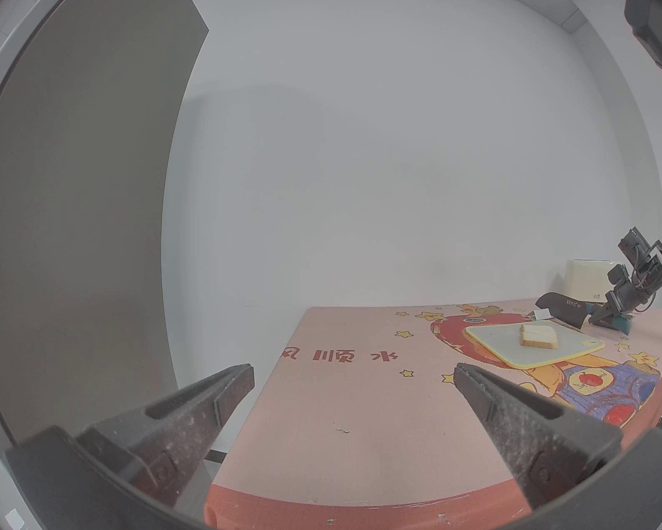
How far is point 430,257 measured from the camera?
660mm

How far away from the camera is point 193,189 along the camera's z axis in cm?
66.6

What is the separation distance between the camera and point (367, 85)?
0.637 metres

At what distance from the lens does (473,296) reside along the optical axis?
0.660 m

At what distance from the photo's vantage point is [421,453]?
0.461ft

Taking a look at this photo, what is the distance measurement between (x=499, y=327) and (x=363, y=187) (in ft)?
1.786

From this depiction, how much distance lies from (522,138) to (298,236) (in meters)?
1.001

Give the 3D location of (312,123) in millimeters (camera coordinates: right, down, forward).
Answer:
(-67, -473, 650)

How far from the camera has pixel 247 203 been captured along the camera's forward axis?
0.665 meters

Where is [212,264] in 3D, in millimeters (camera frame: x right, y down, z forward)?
(-391, -1, 675)

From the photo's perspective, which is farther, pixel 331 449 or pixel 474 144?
pixel 474 144

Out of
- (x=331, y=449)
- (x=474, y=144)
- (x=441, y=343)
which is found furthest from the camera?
(x=474, y=144)

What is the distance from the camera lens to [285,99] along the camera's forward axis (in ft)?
2.121

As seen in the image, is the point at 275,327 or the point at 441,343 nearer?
the point at 441,343

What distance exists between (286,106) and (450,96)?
0.618m

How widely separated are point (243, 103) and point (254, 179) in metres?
0.314

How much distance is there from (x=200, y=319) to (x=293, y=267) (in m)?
0.381

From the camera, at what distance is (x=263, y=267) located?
67.2 centimetres

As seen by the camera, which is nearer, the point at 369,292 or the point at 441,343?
the point at 441,343

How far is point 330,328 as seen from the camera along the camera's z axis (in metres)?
0.476

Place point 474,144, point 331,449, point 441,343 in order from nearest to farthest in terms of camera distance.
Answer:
point 331,449 < point 441,343 < point 474,144

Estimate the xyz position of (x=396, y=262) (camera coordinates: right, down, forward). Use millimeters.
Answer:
(204, -8, 663)

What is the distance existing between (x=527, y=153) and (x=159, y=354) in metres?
1.427
